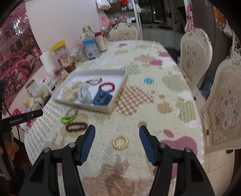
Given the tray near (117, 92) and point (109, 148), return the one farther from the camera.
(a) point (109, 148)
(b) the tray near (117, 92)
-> (b) the tray near (117, 92)
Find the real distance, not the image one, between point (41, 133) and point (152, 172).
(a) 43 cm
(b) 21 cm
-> (a) 43 cm
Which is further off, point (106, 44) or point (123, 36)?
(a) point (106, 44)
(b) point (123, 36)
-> (b) point (123, 36)
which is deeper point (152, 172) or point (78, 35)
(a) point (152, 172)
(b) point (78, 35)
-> (b) point (78, 35)
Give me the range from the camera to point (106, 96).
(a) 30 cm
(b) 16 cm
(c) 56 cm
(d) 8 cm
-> (a) 30 cm
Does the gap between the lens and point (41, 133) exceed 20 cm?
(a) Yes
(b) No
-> (a) Yes
